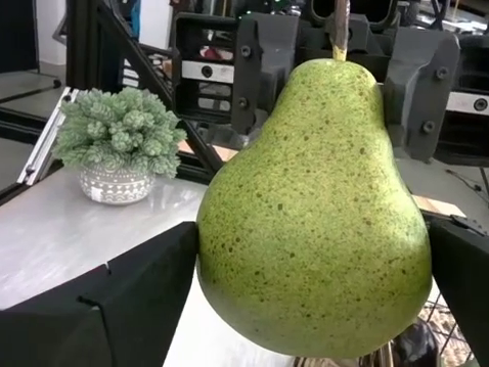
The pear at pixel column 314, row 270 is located 1.0 inches from the end effector's fingertips.
